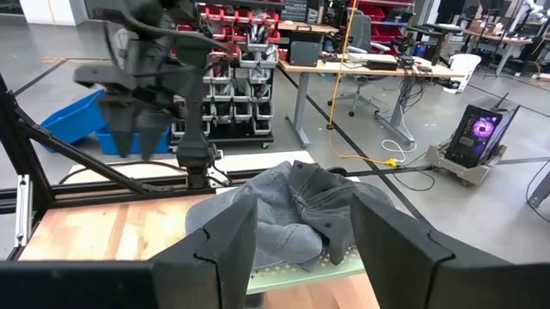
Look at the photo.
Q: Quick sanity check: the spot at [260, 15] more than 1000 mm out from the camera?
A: yes
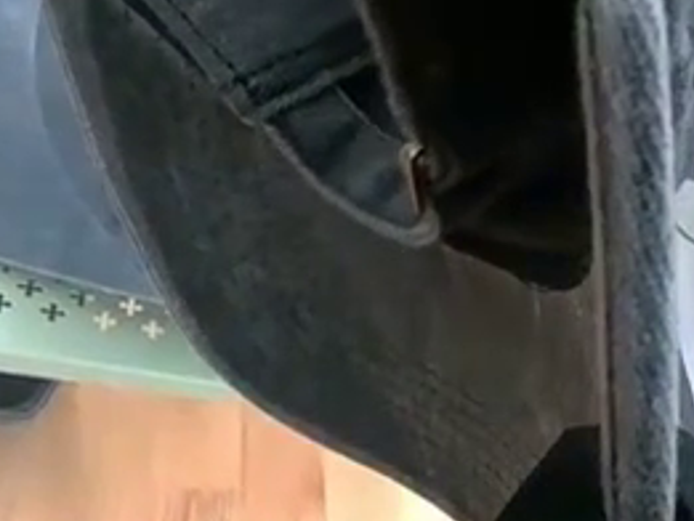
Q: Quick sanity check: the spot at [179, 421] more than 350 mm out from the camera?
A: yes
